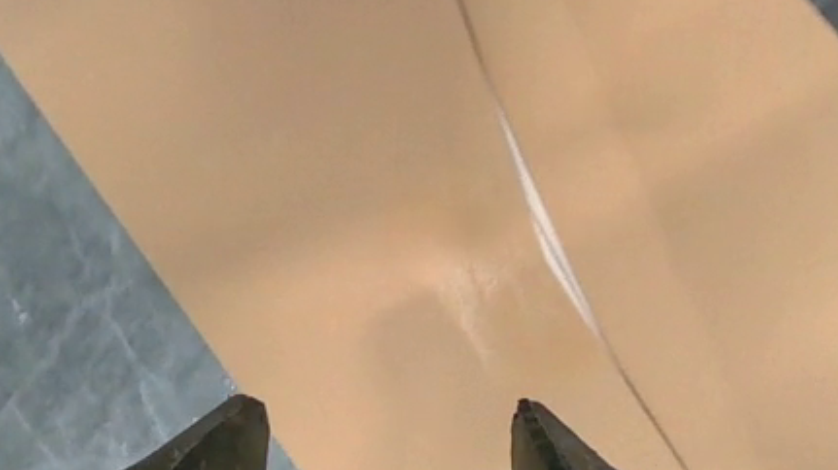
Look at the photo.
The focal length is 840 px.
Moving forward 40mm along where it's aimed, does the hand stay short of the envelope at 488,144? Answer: Yes.
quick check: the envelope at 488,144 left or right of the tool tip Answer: Right.
